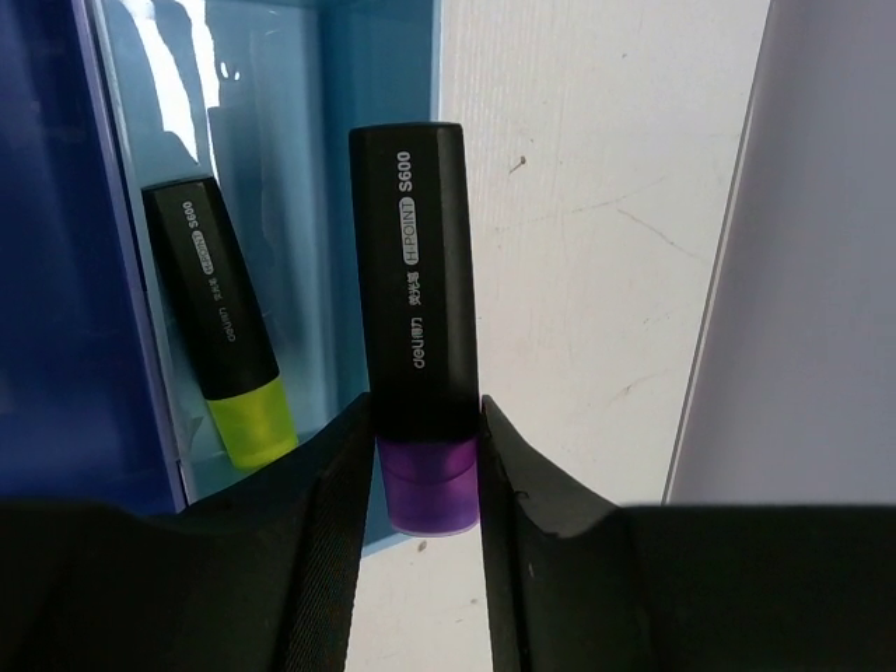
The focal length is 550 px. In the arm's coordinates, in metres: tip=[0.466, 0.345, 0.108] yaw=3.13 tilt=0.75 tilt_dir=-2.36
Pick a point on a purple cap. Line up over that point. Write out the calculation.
Purple cap: at (430, 482)
Spot straight below the gripper: (425, 405)
Offset right in the picture ≈ -0.007 m
Offset up in the picture ≈ -0.013 m
Picture right, in the arm's axes = (cos(yaw), sin(yaw)) = (cos(3.13), sin(3.13)) = (-1.000, 0.012)
Picture up, in the arm's axes = (-sin(yaw), cos(yaw)) = (-0.012, -1.000)
Move = offset right · picture right + offset up · picture up = -0.007 · (-1.000, 0.012) + (-0.013) · (-0.012, -1.000) = (0.007, 0.013) m
Goal = tip + move = (0.466, 0.345) + (0.007, 0.013) = (0.473, 0.358) m
Distance to move = √(0.007² + 0.013²) = 0.015 m
Lined up before moving (within 0.02 m)? 0.015 < 0.02, so yes
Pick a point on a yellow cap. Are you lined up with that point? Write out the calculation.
Yellow cap: at (254, 420)
Spot straight below the gripper: (425, 405)
Offset right in the picture ≈ -0.031 m
Offset up in the picture ≈ -0.029 m
Picture right, in the arm's axes = (cos(yaw), sin(yaw)) = (cos(3.13), sin(3.13)) = (-1.000, 0.012)
Picture up, in the arm's axes = (-sin(yaw), cos(yaw)) = (-0.012, -1.000)
Move = offset right · picture right + offset up · picture up = -0.031 · (-1.000, 0.012) + (-0.029) · (-0.012, -1.000) = (0.031, 0.029) m
Goal = tip + move = (0.466, 0.345) + (0.031, 0.029) = (0.497, 0.374) m
Distance to move = √(0.031² + 0.029²) = 0.042 m
Lined up (within 0.02 m)? 0.042 ≥ 0.02, so no
